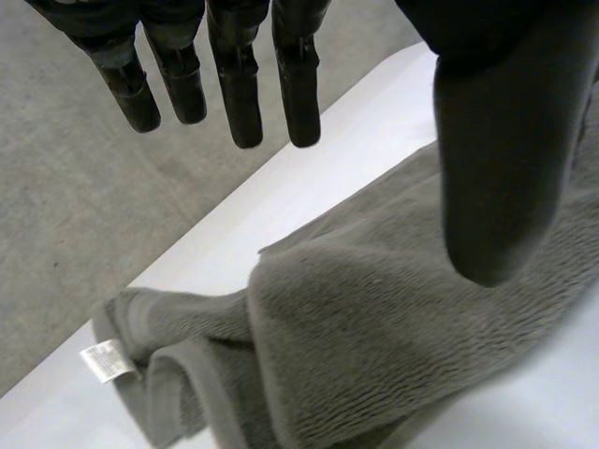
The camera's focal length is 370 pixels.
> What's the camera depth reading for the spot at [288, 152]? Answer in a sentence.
The camera is separated from the spot at [288, 152] by 28.7 inches.
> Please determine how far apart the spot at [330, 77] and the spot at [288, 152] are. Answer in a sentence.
The spot at [330, 77] and the spot at [288, 152] sit about 9.5 inches from each other.
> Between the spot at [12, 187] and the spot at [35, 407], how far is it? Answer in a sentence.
A string stretched from the spot at [35, 407] to the spot at [12, 187] would measure 12.1 inches.
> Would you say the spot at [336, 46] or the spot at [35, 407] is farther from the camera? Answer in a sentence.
Comparing the spot at [336, 46] with the spot at [35, 407], the object at greater depth is the spot at [336, 46].
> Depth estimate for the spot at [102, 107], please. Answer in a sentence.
The spot at [102, 107] sits 23.1 inches from the camera.
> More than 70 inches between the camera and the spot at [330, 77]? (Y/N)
N
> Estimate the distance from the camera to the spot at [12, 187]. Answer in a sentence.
The camera is separated from the spot at [12, 187] by 20.9 inches.
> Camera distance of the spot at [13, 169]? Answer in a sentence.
The picture puts the spot at [13, 169] at a depth of 20.9 inches.
